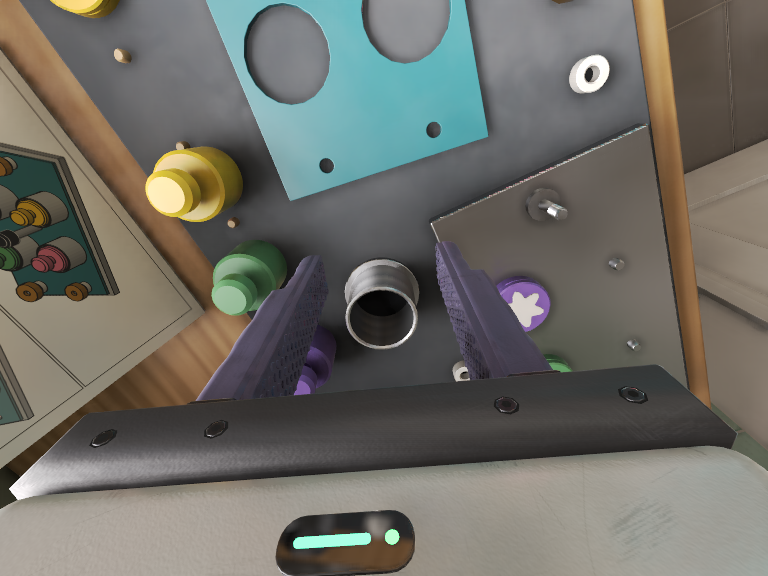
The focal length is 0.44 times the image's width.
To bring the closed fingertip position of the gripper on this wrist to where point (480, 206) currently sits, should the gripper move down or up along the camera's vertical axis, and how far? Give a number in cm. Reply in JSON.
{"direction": "up", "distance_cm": 4.6}

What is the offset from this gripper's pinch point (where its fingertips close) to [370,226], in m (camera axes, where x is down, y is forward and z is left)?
(-0.035, 0.062, 0.008)

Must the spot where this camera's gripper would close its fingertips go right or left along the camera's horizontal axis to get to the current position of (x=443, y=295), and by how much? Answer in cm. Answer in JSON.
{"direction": "right", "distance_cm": 3.2}

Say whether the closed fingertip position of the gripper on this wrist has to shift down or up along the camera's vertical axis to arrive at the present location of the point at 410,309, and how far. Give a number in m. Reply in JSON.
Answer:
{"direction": "down", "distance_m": 0.028}

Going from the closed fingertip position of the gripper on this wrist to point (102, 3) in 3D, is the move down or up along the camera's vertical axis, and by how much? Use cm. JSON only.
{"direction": "up", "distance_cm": 15.0}

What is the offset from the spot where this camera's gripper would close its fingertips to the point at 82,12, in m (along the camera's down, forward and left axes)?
(-0.146, -0.004, 0.170)

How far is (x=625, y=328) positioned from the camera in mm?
294

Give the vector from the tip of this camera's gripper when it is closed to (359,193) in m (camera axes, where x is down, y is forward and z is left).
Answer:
(-0.057, 0.052, 0.016)

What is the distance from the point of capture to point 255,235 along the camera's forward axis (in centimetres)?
27.3

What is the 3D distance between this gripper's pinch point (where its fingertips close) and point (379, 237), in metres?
0.07

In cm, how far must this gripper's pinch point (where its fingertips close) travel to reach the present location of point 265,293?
9.5

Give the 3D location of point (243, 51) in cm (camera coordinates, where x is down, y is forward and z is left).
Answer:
(-14.4, 21.9, 8.6)

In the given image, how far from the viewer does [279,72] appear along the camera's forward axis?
22.8 cm

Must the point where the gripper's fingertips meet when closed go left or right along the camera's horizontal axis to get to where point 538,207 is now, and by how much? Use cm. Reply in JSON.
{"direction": "right", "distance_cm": 10.8}

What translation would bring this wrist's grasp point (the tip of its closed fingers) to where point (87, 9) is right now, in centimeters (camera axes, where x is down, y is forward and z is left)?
(-14.6, -0.5, 16.6)

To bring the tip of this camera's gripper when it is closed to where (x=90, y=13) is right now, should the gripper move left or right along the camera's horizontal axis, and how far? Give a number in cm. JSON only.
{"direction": "left", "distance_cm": 16.8}

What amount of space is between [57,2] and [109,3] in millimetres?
26

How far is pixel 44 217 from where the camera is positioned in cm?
23.5
